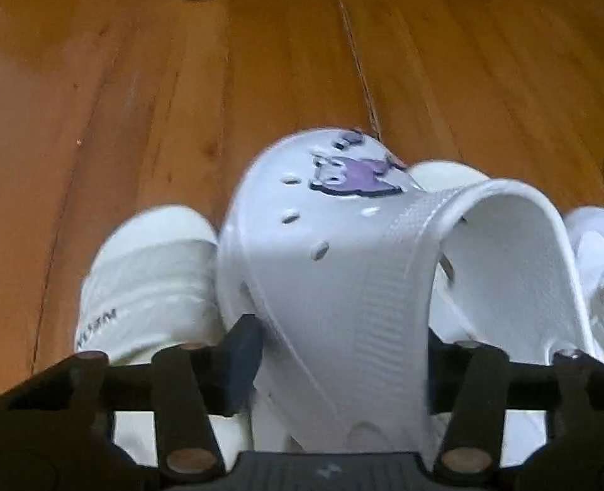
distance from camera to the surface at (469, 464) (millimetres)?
61 millimetres
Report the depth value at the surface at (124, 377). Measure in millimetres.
93 millimetres
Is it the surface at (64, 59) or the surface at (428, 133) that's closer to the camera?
the surface at (428, 133)
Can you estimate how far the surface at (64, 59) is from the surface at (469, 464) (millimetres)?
636 millimetres
